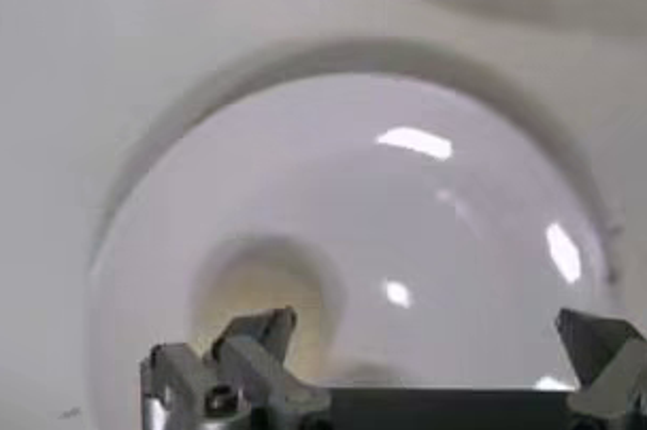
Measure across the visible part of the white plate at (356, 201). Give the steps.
Real span: about 29.3 cm
Edge pixels: (88, 343), (572, 187)
Apparent span = sqrt((572 - 88)^2 + (343 - 187)^2) = 509 px
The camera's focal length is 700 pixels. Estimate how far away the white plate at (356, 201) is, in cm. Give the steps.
Depth = focal length * real span / apparent span = 700 * 29.3 / 509 = 40.3 cm
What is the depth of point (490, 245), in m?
0.427
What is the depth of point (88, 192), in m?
0.399
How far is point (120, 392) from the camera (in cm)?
39.2
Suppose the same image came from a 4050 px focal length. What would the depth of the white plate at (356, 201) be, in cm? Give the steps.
Depth = focal length * real span / apparent span = 4050 * 29.3 / 509 = 233.1 cm
